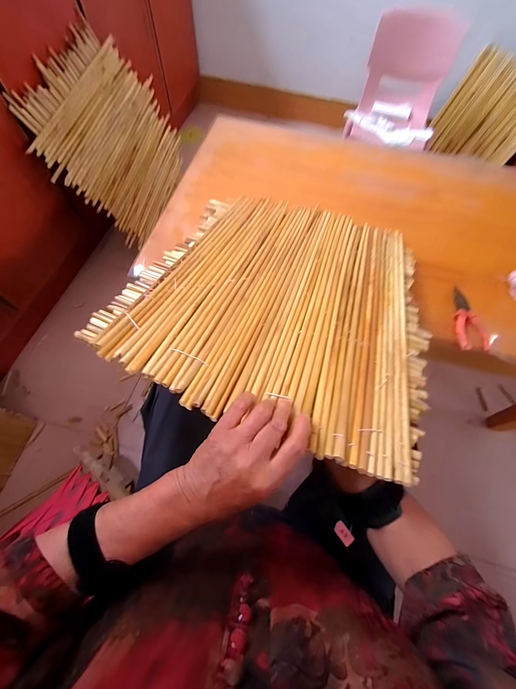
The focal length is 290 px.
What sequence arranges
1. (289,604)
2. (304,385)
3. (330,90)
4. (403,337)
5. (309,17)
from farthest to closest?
(330,90)
(309,17)
(403,337)
(304,385)
(289,604)

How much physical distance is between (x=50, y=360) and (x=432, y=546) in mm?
1077

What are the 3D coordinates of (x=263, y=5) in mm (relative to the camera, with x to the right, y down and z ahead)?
(23, -1459, 1257)

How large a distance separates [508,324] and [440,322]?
134mm

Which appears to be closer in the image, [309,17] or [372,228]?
[372,228]

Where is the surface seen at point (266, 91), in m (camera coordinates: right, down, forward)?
(0.042, -1.289, 1.486)

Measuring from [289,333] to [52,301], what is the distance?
0.99 m

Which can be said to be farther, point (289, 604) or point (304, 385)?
point (304, 385)

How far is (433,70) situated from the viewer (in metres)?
1.01

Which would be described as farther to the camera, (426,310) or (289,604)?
(426,310)

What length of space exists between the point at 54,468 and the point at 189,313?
0.76m

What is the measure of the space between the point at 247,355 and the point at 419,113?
130.0 centimetres

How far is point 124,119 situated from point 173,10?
58.4 cm

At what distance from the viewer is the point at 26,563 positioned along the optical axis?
23.1 cm

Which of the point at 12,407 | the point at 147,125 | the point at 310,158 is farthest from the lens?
the point at 147,125

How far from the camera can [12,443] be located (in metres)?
0.80

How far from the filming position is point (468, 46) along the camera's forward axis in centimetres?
118.1

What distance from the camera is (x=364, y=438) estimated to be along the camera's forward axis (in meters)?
0.29

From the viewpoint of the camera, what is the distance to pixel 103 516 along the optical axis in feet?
0.83

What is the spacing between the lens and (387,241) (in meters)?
0.59

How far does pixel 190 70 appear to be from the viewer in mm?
1365

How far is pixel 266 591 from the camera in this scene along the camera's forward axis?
0.26 meters

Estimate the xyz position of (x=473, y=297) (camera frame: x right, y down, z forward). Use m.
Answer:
(0.424, -0.092, 0.575)
